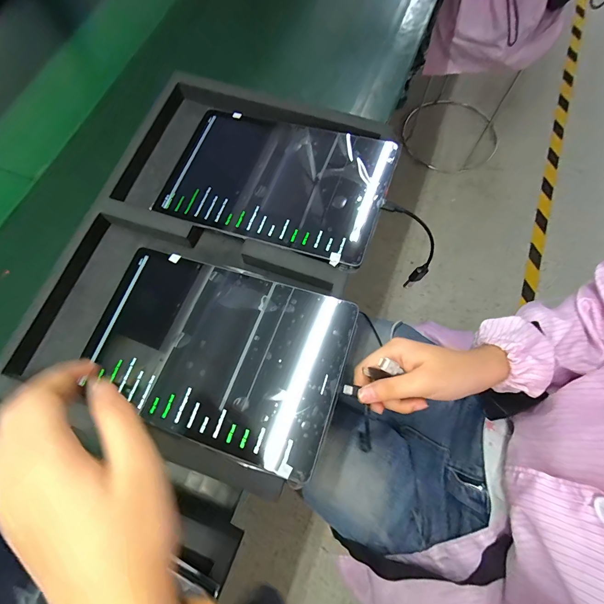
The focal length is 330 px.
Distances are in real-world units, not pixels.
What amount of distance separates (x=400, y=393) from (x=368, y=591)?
1.126ft

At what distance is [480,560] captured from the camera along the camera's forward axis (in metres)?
0.359

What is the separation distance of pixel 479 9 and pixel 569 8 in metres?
1.162

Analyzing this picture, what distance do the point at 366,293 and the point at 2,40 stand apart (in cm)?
129.5

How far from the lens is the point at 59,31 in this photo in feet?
3.280

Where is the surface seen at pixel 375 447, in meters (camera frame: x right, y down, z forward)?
(0.103, 0.203, 0.463)

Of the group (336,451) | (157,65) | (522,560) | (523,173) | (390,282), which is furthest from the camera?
(523,173)

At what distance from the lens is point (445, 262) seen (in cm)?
119.0

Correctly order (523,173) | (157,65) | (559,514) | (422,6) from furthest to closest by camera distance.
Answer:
1. (523,173)
2. (157,65)
3. (422,6)
4. (559,514)

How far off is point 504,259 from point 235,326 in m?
1.178

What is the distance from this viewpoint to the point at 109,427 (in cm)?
17.7

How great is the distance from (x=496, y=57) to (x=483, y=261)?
604mm

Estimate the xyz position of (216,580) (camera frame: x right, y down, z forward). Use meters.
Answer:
(-0.069, 0.223, 0.265)

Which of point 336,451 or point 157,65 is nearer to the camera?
point 336,451

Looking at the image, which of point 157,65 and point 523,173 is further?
point 523,173

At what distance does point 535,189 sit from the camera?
1.307 metres

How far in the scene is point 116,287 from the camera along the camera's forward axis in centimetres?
36.5

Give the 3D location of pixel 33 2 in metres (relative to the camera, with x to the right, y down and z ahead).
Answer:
(-0.759, -0.846, 0.936)

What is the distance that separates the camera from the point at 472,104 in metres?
1.400

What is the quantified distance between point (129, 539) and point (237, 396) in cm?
15.8

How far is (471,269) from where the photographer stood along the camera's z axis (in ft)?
3.851

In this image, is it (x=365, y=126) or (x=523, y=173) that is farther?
(x=523, y=173)

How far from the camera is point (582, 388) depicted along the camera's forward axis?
0.274 metres
